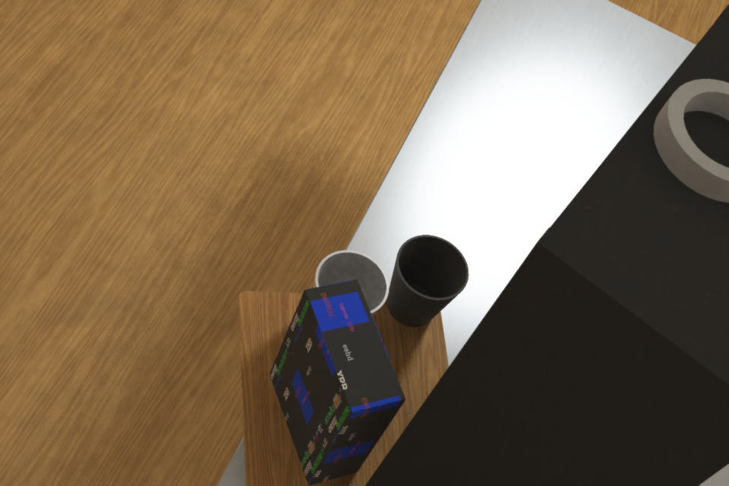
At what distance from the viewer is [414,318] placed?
1398 mm

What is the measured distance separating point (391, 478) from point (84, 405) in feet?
3.317

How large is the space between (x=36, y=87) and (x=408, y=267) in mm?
1231

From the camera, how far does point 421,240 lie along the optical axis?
1.389 metres

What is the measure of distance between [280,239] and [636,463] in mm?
1474

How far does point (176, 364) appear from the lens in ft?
6.876

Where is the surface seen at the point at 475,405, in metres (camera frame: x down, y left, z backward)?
(0.139, -0.095, -0.971)

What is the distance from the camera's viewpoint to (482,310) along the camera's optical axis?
57.67 inches

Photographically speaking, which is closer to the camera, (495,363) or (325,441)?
(495,363)

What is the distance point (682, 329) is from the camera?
0.787 meters

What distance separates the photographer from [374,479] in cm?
116.7

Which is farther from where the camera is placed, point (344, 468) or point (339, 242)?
point (339, 242)

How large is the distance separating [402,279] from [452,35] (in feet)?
4.944

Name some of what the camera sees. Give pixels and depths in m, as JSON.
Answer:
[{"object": "cup", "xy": [427, 276], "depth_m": 1.438}]

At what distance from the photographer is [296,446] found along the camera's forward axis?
1.291 m

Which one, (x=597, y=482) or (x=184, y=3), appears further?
(x=184, y=3)

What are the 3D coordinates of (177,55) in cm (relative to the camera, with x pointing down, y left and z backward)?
(-41.1, 41.1, -248.8)

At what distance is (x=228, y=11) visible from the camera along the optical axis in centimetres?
259.7
